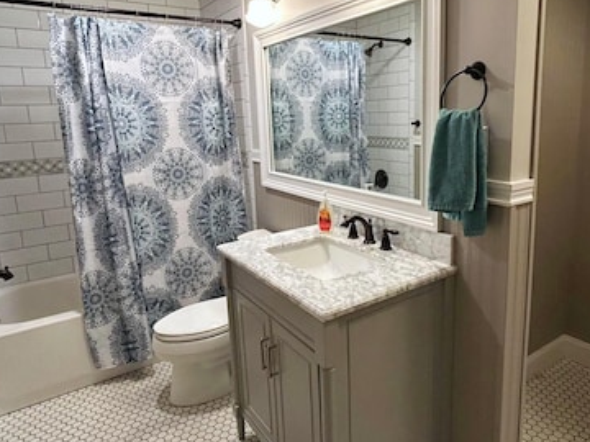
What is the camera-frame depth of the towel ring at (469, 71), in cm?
130.1
